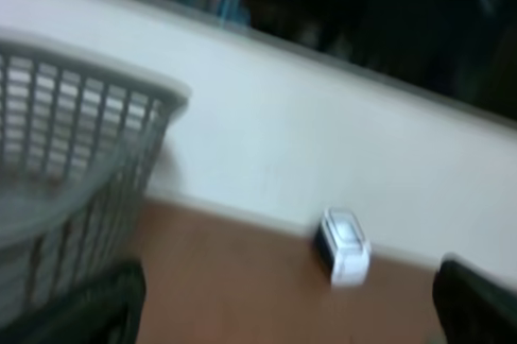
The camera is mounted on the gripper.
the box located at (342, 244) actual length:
163mm.
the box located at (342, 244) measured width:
106mm.
